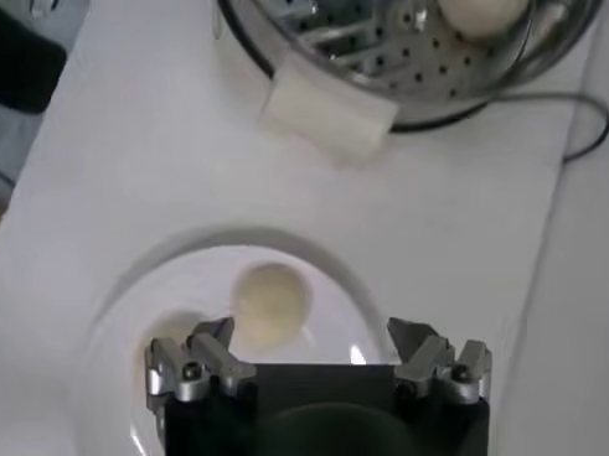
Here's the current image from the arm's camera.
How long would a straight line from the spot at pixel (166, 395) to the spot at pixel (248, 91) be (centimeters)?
37.4

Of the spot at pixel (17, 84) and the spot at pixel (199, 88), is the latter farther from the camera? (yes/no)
no

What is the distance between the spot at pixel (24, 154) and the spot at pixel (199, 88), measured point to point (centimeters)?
63.0

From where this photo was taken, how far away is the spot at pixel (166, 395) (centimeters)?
14.7

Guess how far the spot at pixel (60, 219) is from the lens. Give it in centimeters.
40.5

